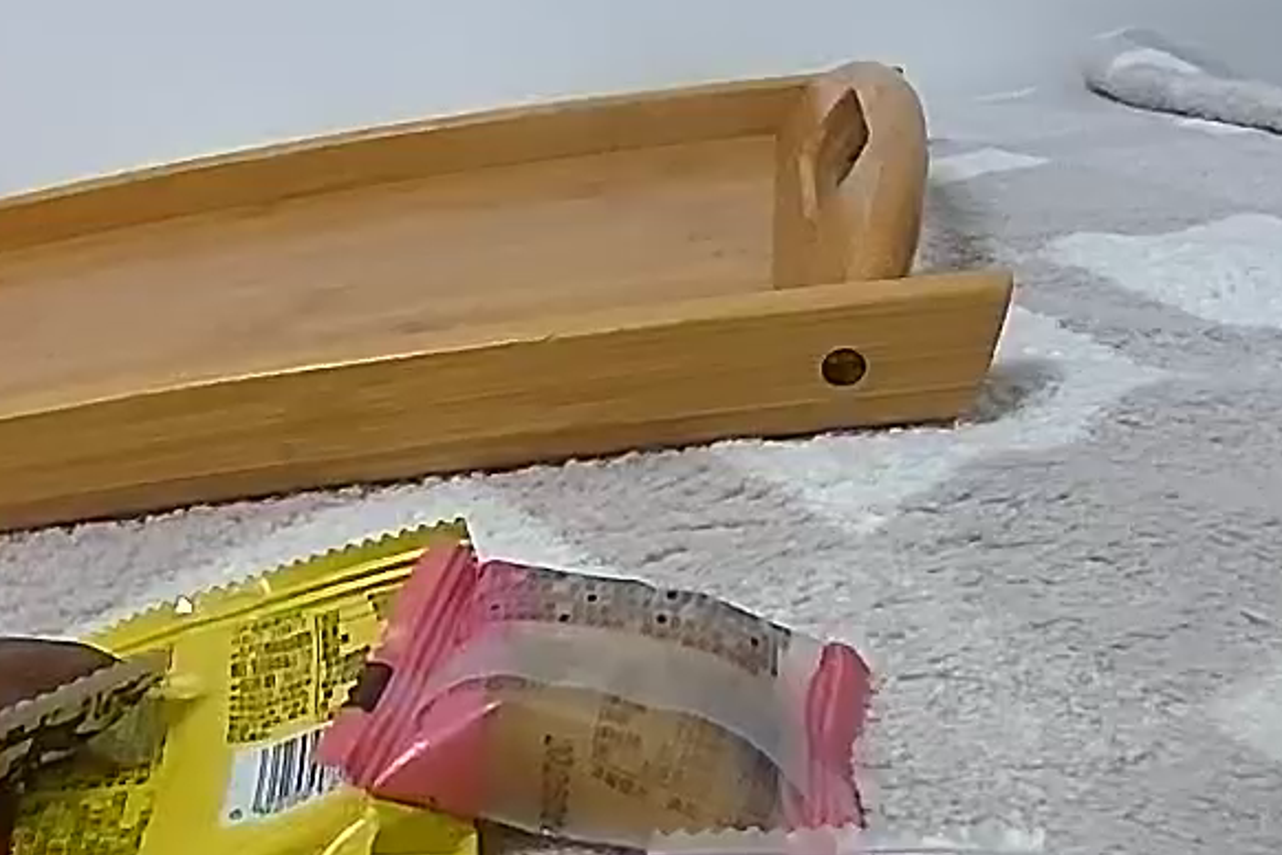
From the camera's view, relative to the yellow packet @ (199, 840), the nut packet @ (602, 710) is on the right.
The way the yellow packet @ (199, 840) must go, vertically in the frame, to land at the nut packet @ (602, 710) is up.
